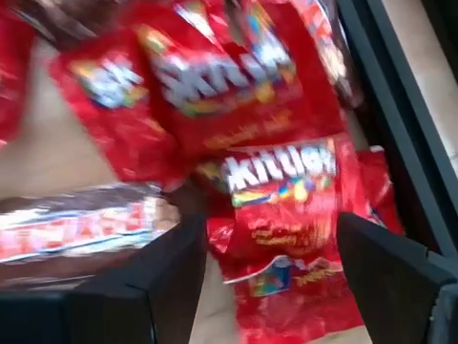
**Question:** Is the gap between the fingertips and the black frame rail near x=411, y=142 smaller than 10 centimetres?
**Answer:** Yes

**Question:** by how far is the red candy packet near x=100, y=72 above or below the gripper axis in the wrist cam image
**Answer:** 5.0 centimetres up

**Question:** Do we move right or left to line up with the red candy packet near x=100, y=72?
**Answer:** Left

**Question:** Suppose you drive the end effector forward by 7 centimetres. Would you still come up short of the red candy packet near x=100, y=72?
**Answer:** No

